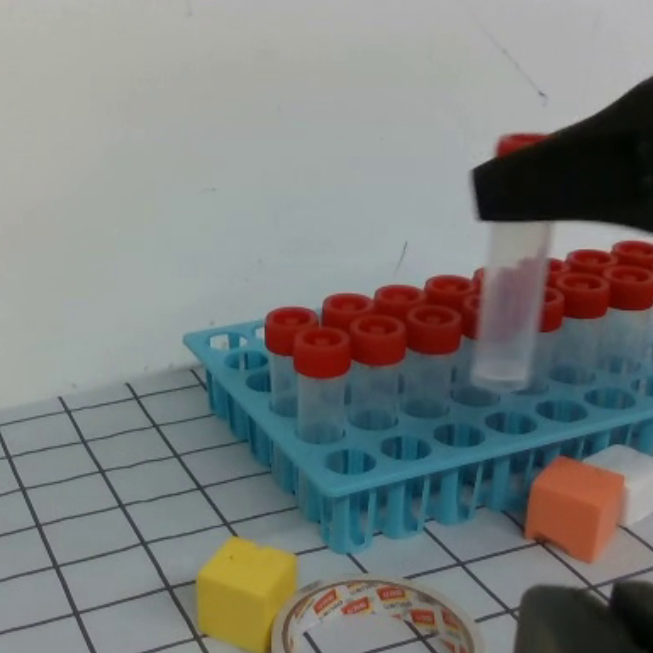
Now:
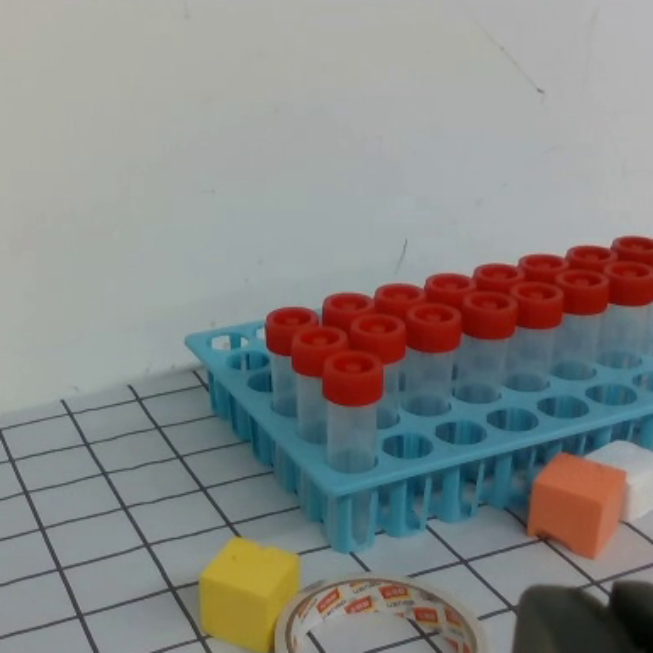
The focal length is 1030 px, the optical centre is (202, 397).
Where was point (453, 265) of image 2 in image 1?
[453, 267]
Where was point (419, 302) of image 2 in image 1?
[419, 304]
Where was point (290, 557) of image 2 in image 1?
[288, 557]
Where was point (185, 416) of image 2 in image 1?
[183, 415]
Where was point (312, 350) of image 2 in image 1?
[313, 350]
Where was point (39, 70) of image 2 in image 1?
[42, 66]
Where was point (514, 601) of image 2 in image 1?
[513, 603]
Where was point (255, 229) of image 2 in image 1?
[255, 229]
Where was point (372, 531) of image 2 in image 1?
[369, 532]
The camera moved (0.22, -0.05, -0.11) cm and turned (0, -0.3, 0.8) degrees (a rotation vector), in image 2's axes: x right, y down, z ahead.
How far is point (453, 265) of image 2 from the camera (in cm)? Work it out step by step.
In image 1: (453, 267)
Lens distortion: small
Corrected for the turn = (453, 267) rotated by (0, 0.3, -0.8) degrees = (457, 263)
Shift in x = 457 - 453 = 4 px, too small to triangulate
Depth by eye ~ 79.8 cm
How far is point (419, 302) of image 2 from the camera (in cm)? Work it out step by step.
In image 1: (419, 304)
Lens distortion: small
Corrected for the turn = (419, 304) rotated by (0, 0.3, -0.8) degrees = (423, 301)
Shift in x = 423 - 419 = 4 px, too small to triangulate
Depth by eye ~ 56.0 cm
